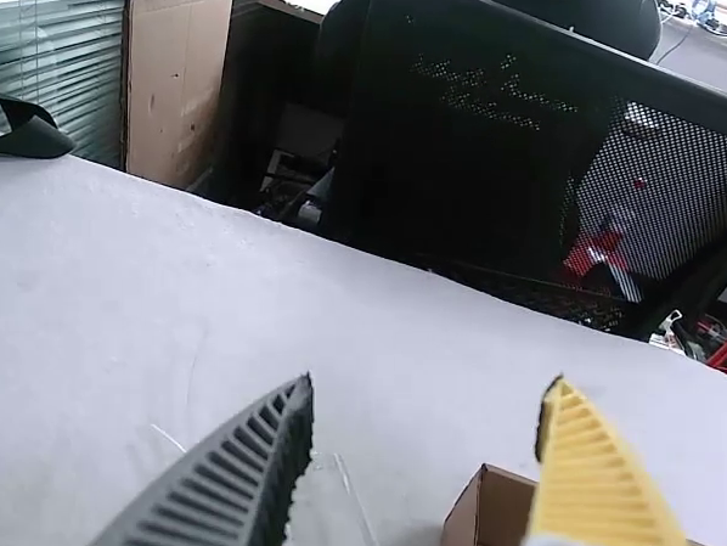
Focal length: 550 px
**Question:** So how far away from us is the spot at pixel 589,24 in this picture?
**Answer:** Around 84 centimetres

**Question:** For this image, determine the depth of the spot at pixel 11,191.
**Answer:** Around 46 centimetres

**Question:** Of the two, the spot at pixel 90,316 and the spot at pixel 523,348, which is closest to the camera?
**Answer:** The spot at pixel 90,316

